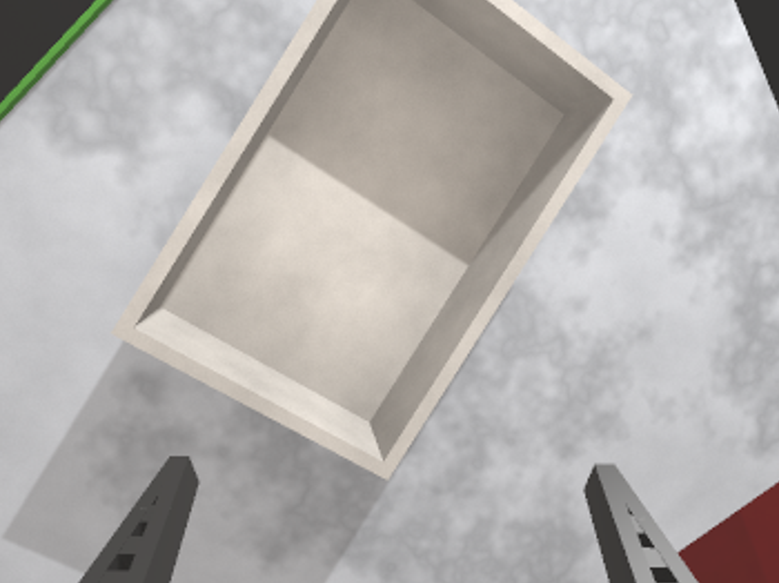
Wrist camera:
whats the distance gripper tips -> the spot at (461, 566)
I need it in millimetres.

~222 millimetres.

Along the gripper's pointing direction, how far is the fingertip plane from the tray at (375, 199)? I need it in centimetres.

~16.3 centimetres.

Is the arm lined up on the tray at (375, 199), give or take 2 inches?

Yep.

